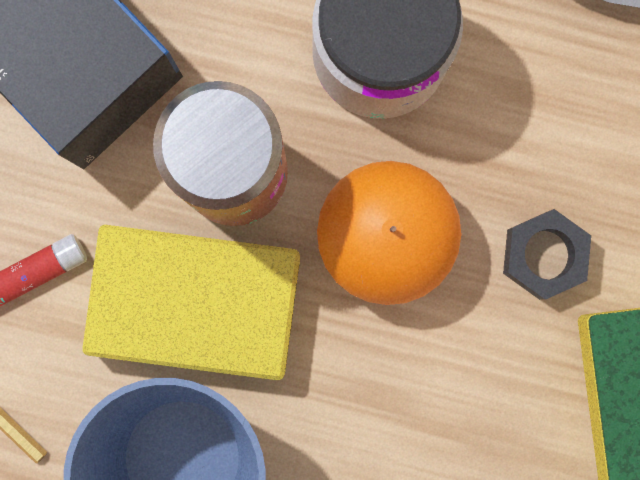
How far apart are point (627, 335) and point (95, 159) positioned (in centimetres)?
27.5

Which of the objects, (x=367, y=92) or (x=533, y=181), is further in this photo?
(x=533, y=181)

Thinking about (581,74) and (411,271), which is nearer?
(411,271)

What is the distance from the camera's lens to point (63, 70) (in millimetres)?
650

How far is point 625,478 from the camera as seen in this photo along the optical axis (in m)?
0.682

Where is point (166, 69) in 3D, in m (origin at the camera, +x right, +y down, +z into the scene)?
(-0.072, -0.080, 0.679)

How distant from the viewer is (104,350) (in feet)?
2.256

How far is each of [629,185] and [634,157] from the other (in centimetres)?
1.4

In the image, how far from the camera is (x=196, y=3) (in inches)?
28.59

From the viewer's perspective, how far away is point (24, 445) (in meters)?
0.709

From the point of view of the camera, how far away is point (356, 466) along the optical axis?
717mm

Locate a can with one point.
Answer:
(222, 152)

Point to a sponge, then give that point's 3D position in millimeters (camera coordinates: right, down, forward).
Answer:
(191, 302), at (-61, 30, 689)

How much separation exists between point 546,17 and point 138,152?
216 millimetres

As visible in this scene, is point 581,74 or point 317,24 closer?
point 317,24

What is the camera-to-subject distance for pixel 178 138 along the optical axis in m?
0.589

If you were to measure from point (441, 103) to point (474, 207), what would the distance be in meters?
0.055

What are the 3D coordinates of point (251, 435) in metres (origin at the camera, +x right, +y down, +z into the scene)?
(-0.030, 0.085, 0.628)

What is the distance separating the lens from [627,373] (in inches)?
26.95
